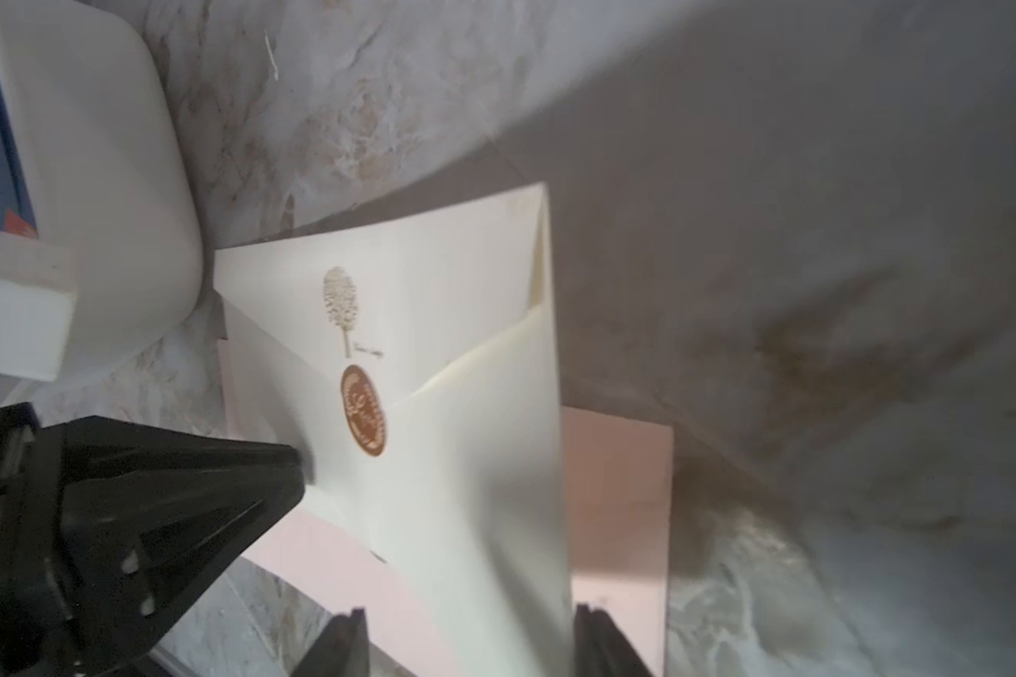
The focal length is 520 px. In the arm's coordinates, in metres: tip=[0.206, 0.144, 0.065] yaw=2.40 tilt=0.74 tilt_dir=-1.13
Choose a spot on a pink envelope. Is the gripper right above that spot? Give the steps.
Pink envelope: pixel (616, 453)
Where the gripper would land: (603, 521)
Offset right in the picture ≈ 0.003 m
Offset up in the picture ≈ 0.018 m
Picture right, in the arm's axes = (cos(yaw), sin(yaw)) = (cos(2.40), sin(2.40)) = (-0.737, 0.675)
Picture up, in the arm's axes = (-sin(yaw), cos(yaw)) = (-0.675, -0.737)
Move = offset right × picture right + offset up × picture up = 0.003 × (-0.737, 0.675) + 0.018 × (-0.675, -0.737) = (-0.014, -0.011) m
New position = tip + move = (0.206, 0.144) + (-0.014, -0.011) = (0.192, 0.133) m
Distance to move = √((-0.014)² + (-0.011)²) = 0.018 m
Lined up (within 0.02 m)? 0.018 < 0.02, so yes
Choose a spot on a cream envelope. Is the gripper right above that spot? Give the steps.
Cream envelope: pixel (390, 325)
Where the gripper would land: (603, 521)
Offset right in the picture ≈ -0.072 m
Offset up in the picture ≈ 0.040 m
Picture right, in the arm's axes = (cos(yaw), sin(yaw)) = (cos(2.40), sin(2.40)) = (-0.737, 0.675)
Picture up, in the arm's axes = (-sin(yaw), cos(yaw)) = (-0.675, -0.737)
Move = offset right × picture right + offset up × picture up = -0.072 × (-0.737, 0.675) + 0.040 × (-0.675, -0.737) = (0.026, -0.078) m
New position = tip + move = (0.206, 0.144) + (0.026, -0.078) = (0.232, 0.066) m
Distance to move = √(0.026² + (-0.078)²) = 0.082 m
Lined up (within 0.02 m)? 0.082 ≥ 0.02, so no
